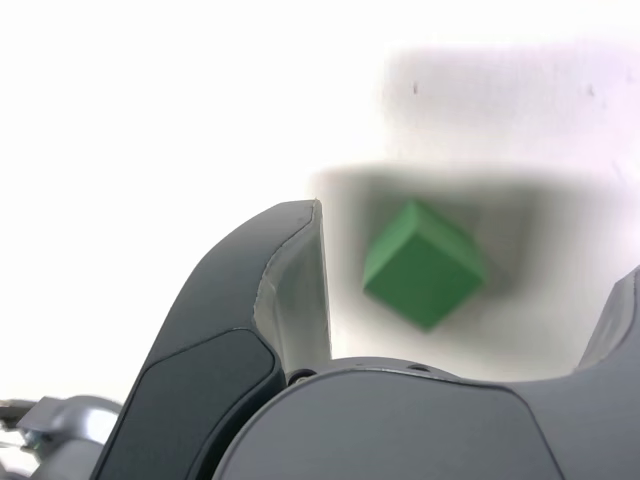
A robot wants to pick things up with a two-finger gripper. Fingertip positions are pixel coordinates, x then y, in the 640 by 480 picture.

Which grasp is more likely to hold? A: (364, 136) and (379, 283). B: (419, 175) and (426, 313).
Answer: B

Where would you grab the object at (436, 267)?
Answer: [[360, 296], [507, 209]]

